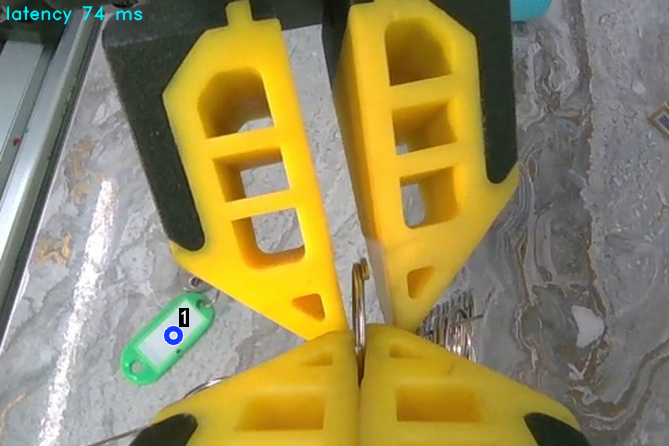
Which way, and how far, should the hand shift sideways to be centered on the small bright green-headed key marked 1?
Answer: For the small bright green-headed key marked 1: 0.09 m left.
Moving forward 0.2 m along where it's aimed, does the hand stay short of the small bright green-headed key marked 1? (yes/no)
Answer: No
